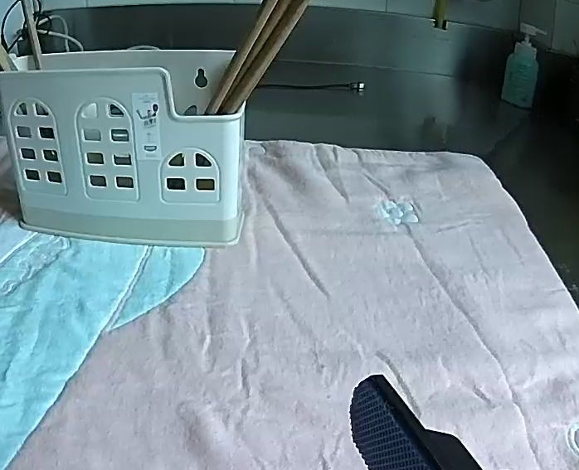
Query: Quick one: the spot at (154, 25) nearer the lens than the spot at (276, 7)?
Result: nope
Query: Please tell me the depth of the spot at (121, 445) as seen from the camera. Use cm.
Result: 23.9
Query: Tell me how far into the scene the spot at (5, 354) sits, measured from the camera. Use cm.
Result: 27.7
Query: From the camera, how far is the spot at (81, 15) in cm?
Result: 99.5
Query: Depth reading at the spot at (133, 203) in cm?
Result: 38.0
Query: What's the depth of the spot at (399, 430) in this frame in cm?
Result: 9.3
